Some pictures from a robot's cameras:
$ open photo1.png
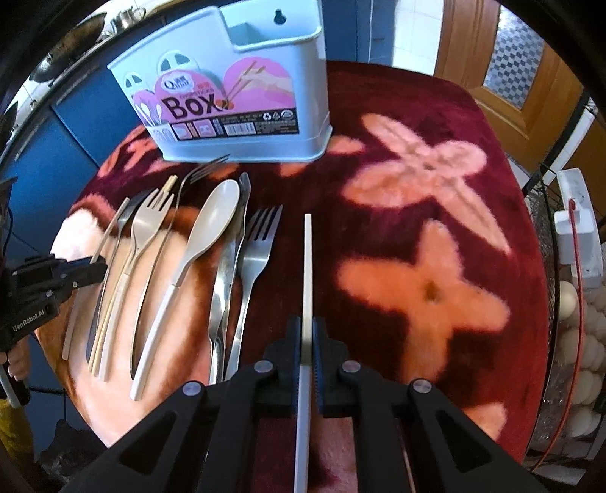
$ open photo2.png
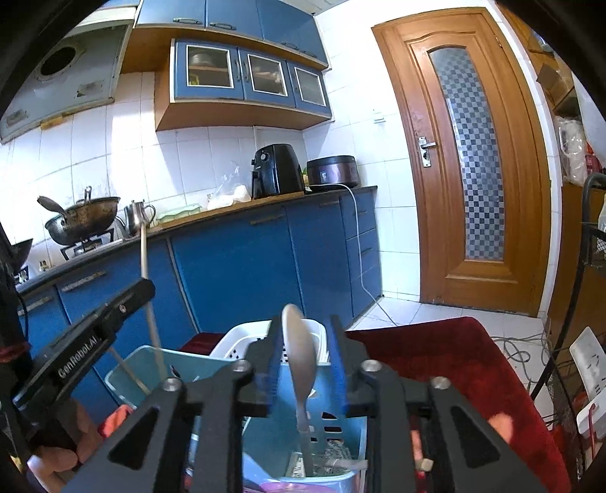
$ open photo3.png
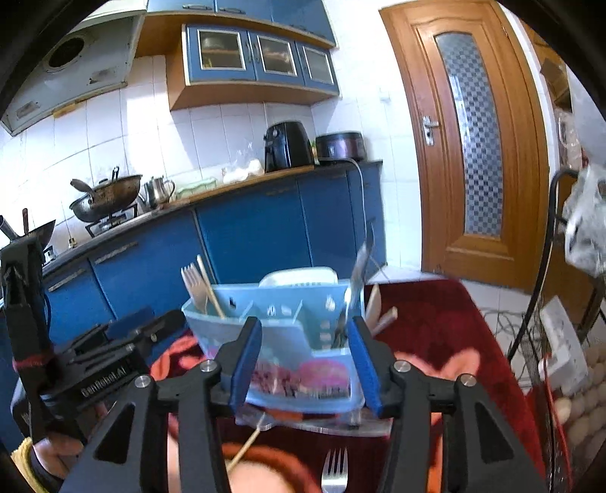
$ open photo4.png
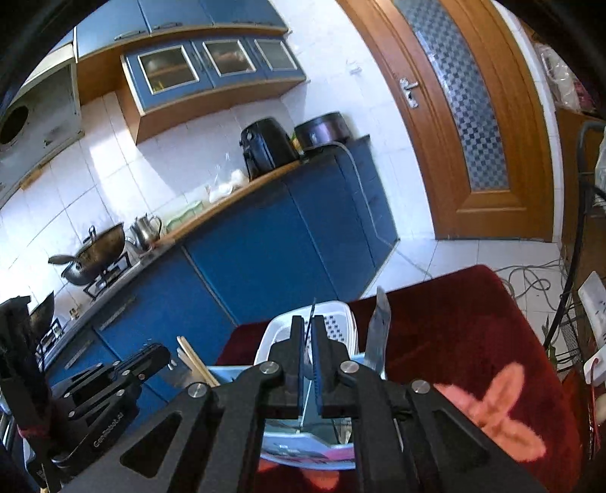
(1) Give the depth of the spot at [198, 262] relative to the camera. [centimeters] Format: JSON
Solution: {"answer_cm": 66}
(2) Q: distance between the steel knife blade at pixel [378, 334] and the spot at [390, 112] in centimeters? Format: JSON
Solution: {"answer_cm": 139}
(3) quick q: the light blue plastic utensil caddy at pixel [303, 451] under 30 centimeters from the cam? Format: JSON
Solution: {"answer": true}
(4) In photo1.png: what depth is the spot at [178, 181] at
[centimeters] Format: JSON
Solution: {"answer_cm": 18}
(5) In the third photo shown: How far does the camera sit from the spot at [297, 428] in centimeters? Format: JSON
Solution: {"answer_cm": 21}
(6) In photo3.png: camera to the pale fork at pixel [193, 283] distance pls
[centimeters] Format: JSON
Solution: {"answer_cm": 26}
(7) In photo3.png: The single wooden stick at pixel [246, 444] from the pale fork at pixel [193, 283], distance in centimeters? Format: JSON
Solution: {"answer_cm": 20}
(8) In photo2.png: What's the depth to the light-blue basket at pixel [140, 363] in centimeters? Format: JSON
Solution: {"answer_cm": 16}
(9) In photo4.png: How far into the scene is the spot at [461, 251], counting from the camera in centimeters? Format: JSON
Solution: {"answer_cm": 118}
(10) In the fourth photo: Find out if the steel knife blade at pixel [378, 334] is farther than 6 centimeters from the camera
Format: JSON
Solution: {"answer": true}
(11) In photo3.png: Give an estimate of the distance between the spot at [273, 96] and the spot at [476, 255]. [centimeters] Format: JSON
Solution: {"answer_cm": 160}
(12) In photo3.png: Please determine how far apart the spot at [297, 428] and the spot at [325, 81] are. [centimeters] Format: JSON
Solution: {"answer_cm": 174}
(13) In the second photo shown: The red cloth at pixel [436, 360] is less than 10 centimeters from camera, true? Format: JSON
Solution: {"answer": false}
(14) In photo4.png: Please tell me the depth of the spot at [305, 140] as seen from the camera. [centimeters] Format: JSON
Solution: {"answer_cm": 124}
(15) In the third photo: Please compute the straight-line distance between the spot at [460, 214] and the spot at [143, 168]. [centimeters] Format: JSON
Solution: {"answer_cm": 177}
